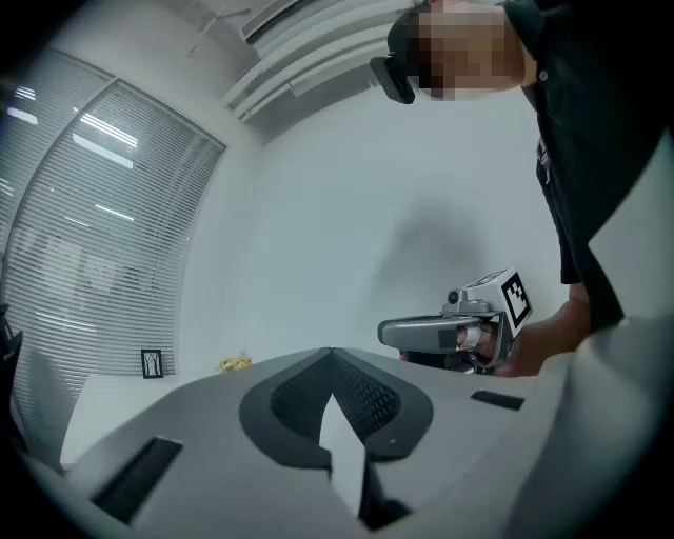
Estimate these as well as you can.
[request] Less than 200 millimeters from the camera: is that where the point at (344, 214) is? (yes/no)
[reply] no
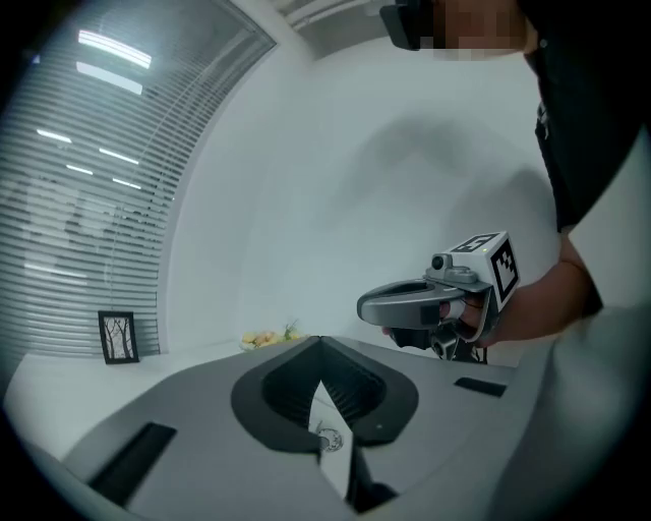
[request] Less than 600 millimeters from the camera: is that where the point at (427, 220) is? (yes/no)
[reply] yes
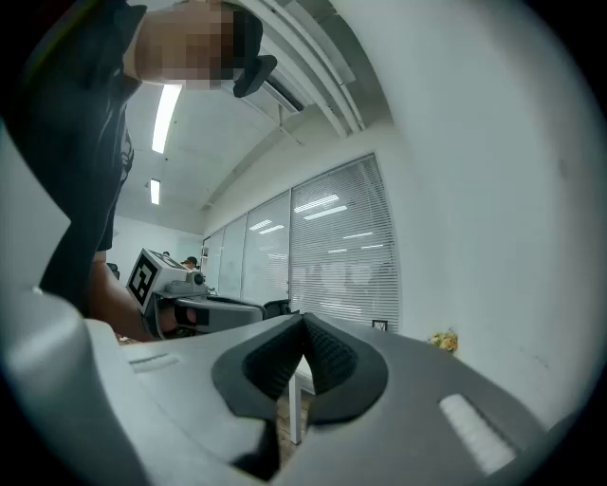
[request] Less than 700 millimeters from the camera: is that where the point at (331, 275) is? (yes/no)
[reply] no
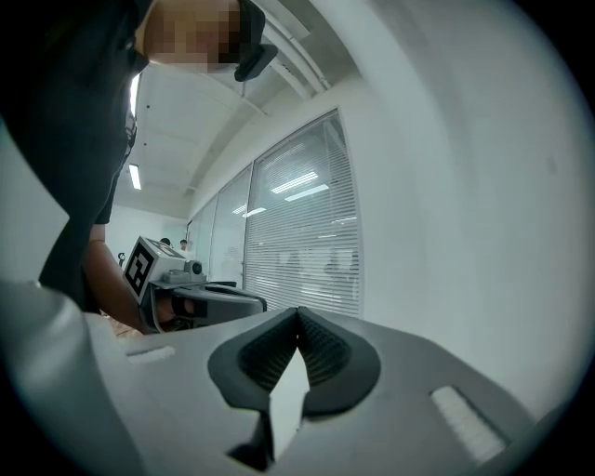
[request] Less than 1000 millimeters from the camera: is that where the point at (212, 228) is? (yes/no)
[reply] no
